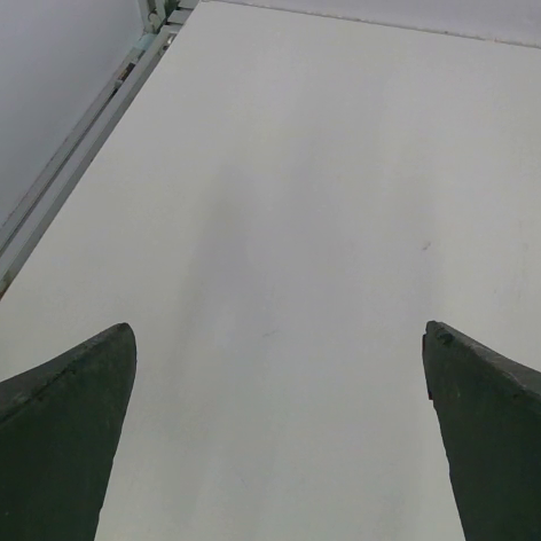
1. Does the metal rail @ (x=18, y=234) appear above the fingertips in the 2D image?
Yes
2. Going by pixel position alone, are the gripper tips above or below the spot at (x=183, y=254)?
Below
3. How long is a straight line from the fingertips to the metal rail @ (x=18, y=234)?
Roughly 0.274 m
